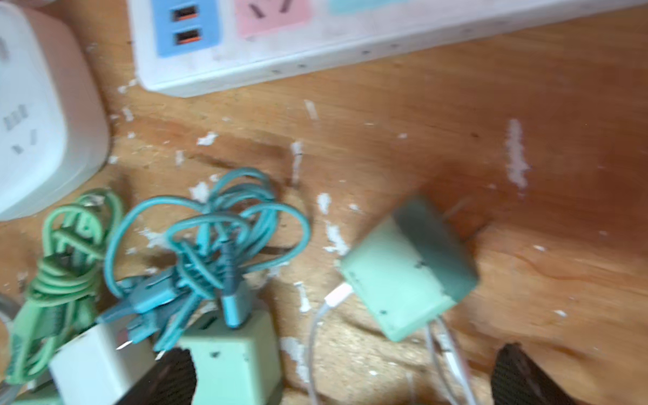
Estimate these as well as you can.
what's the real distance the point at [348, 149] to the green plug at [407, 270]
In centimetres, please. ~6.1 cm.
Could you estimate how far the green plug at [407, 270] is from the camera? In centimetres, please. ~14.8 cm.
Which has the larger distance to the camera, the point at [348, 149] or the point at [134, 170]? The point at [134, 170].
